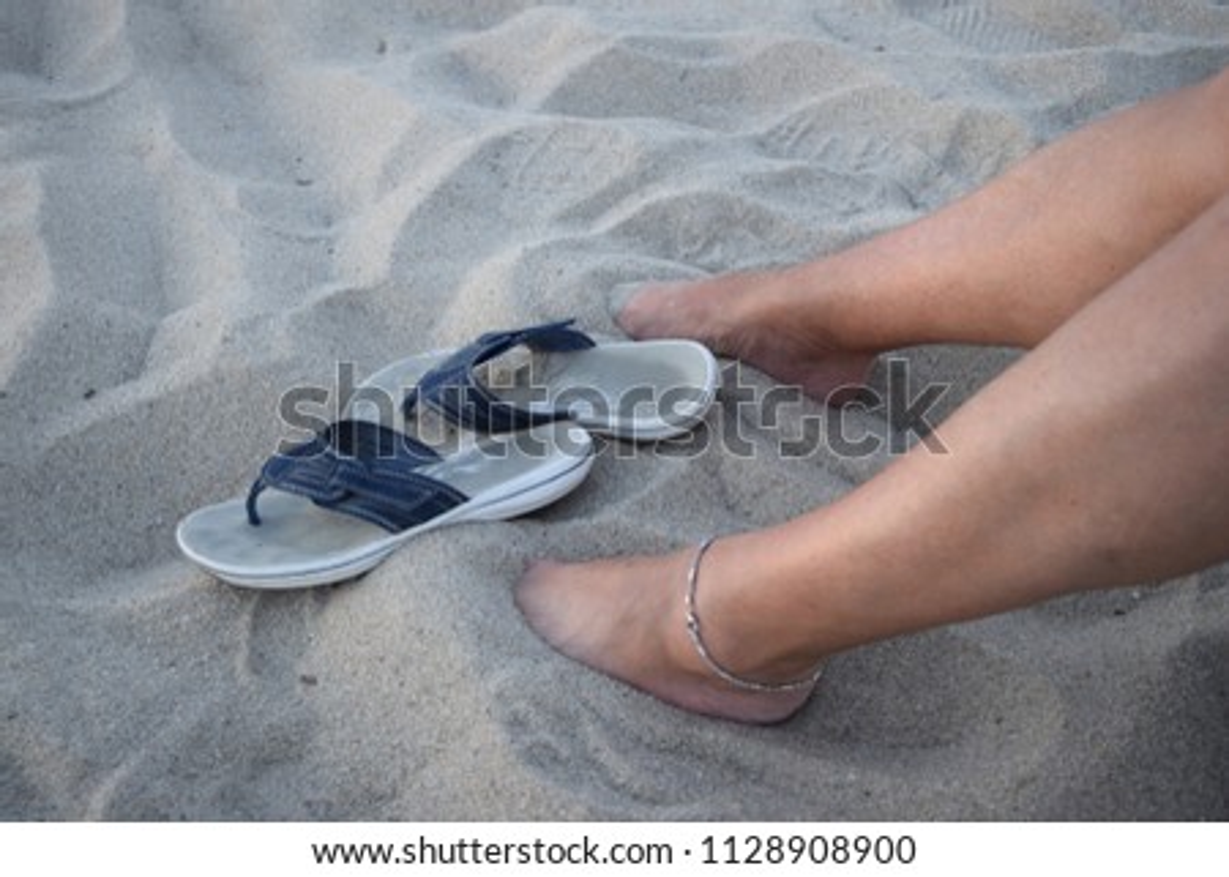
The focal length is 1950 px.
To pick up the flip flop at (372, 501), how wide is it across (centimetres)? Format: JSON

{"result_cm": 7.8}

Edge to edge, how wide is the blue flip flop strap at (361, 476) (centimetres)? Format: JSON

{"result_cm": 5.2}

how far the flip flop at (372, 501) from the anklet chain at (705, 651)
Answer in centimetres. Format: JSON

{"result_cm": 22.0}

